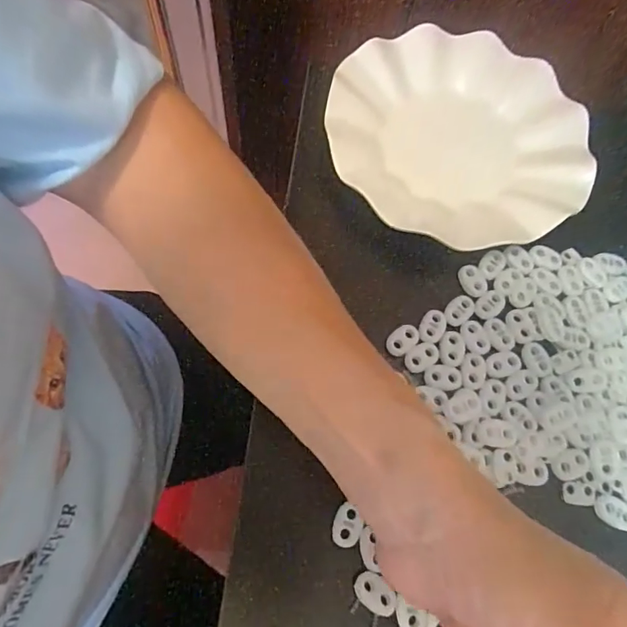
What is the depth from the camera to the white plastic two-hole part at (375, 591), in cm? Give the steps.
Opposite edges: (358, 575), (393, 613)
Physical size parallel to the image plane ≈ 2.6 cm
Size in pixels = √((393 - 358)² + (613 - 575)²) = 52 px
Focal length ≈ 470 px
Distance = focal length × physical size / size in pixels = 470 × 2.6 / 52 = 23.5 cm
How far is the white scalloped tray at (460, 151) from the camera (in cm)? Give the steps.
Opposite edges: (325, 132), (589, 132)
Physical size parallel to the image plane ≈ 19.2 cm
Size in pixels = 589 - 325 = 264 px
Distance = focal length × physical size / size in pixels = 470 × 19.2 / 264 = 34.2 cm
